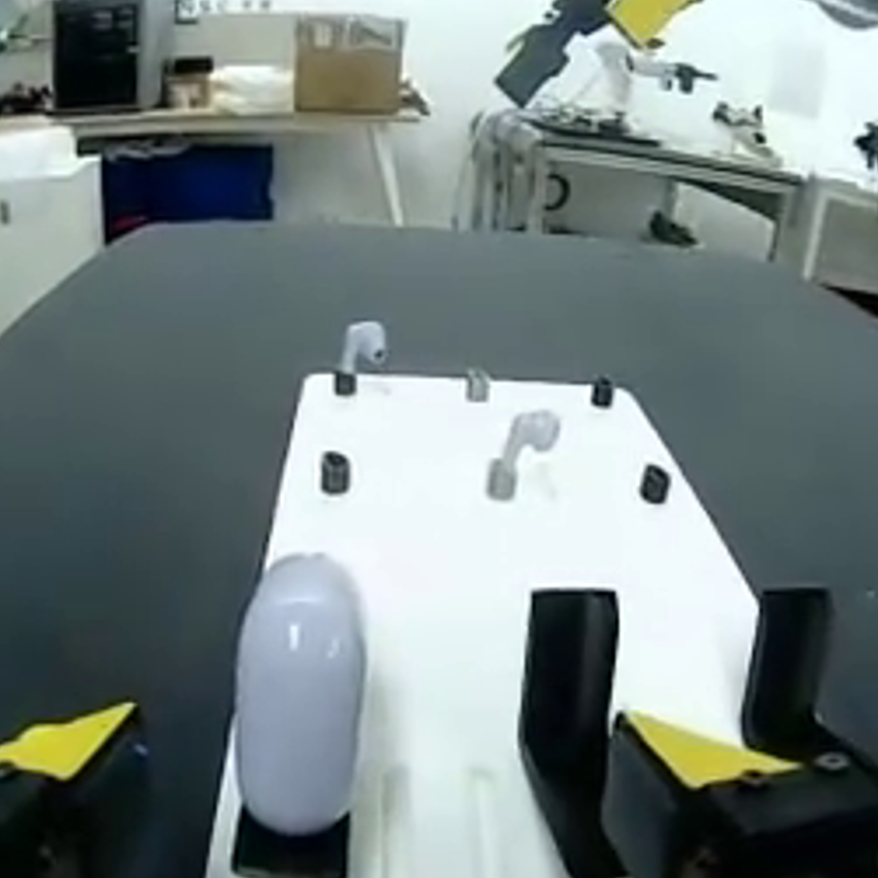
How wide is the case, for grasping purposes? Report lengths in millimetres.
22 millimeters

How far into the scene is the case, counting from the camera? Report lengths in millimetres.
118 millimeters

